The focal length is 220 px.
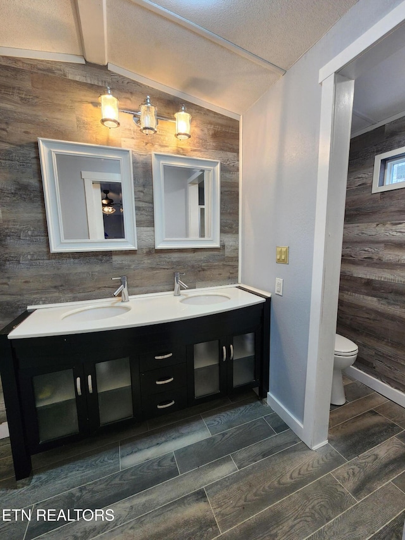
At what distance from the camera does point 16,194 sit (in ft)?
4.52

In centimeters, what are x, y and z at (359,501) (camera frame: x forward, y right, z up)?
(107, 76, -112)

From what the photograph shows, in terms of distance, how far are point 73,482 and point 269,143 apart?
2349mm

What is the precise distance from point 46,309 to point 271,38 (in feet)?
6.77

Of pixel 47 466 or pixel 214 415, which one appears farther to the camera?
pixel 214 415

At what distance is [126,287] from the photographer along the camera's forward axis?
1.60 metres

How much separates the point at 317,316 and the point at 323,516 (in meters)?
0.90

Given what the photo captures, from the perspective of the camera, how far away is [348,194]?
6.71 ft

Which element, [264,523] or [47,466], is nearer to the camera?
[264,523]

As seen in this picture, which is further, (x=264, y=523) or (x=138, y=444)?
(x=138, y=444)

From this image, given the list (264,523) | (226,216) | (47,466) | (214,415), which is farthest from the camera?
(226,216)

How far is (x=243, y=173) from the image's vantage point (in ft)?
6.10

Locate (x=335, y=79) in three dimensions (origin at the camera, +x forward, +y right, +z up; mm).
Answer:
(1077, 644, 921)

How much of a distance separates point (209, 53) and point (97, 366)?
1.94m

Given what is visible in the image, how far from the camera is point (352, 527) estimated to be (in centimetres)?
98

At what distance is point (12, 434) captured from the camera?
44.4 inches

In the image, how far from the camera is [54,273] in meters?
1.49

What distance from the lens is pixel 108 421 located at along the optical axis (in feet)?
4.30

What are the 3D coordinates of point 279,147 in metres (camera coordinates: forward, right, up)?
(1.46, 0.50, 0.80)

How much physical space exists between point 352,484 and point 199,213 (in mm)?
1873

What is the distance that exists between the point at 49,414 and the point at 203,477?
903mm

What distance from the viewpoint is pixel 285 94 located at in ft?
4.58

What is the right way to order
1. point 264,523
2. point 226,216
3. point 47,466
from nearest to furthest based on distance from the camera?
point 264,523 < point 47,466 < point 226,216
